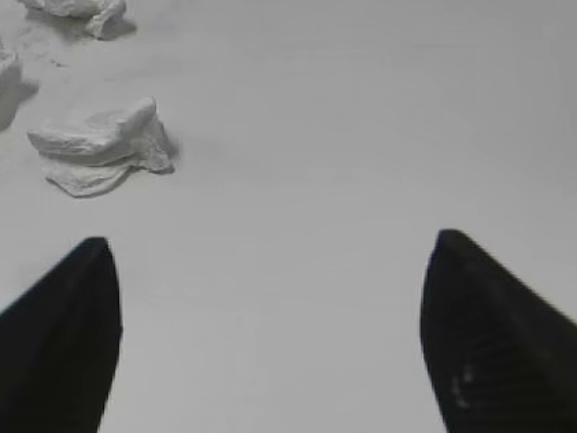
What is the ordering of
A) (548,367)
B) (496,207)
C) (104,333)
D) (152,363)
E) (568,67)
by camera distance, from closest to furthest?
(548,367), (104,333), (152,363), (496,207), (568,67)

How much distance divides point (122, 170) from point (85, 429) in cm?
29.3

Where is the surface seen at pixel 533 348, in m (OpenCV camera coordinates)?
(0.030, 0.016, 0.084)

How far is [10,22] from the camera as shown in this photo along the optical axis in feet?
1.489

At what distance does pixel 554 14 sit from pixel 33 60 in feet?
1.176

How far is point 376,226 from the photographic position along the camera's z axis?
0.372m

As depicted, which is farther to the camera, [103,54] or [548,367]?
[103,54]

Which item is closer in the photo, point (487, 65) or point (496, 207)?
point (496, 207)

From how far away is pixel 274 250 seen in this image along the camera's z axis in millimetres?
363

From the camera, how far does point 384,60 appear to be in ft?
1.443

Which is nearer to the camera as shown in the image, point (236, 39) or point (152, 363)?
point (152, 363)

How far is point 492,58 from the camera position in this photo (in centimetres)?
44.3

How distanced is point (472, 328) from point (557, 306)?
274 mm

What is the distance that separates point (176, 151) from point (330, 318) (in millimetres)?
137

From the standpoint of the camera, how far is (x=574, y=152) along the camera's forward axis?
1.317ft

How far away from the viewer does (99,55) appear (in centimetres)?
43.9

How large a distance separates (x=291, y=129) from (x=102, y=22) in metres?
0.148

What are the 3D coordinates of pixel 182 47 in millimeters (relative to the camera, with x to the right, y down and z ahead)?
(-71, -114, 444)

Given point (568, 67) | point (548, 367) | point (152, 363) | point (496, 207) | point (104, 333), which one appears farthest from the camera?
point (568, 67)

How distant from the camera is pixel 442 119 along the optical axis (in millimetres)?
413

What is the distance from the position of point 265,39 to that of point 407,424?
261 mm

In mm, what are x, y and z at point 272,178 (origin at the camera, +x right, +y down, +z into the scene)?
(-10, -22, 388)

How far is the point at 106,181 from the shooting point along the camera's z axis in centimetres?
38.2
